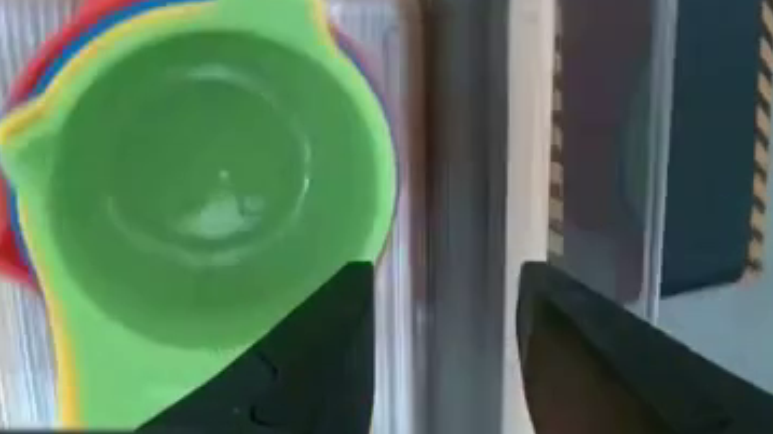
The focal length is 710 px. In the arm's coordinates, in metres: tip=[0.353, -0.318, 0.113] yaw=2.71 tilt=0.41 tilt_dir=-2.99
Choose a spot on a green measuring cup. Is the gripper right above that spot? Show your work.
Green measuring cup: at (197, 163)
Going straight down, the gripper lands at: (363, 233)
Error right in the image ≈ -0.032 m
Error up in the image ≈ 0.015 m
Image right, in the arm's axes = (cos(yaw), sin(yaw)) = (cos(2.71), sin(2.71)) = (-0.908, 0.418)
Image up, in the arm's axes = (-sin(yaw), cos(yaw)) = (-0.418, -0.908)
Move = error right * image right + error up * image up = -0.032 * (-0.908, 0.418) + 0.015 * (-0.418, -0.908) = (0.023, -0.027) m
New position = tip + move = (0.353, -0.318) + (0.023, -0.027) = (0.376, -0.345) m
Distance to move = sqrt(0.023^2 + (-0.027)^2) = 0.035 m
Lined up (within 0.02 m)? 0.035 >= 0.02, so no
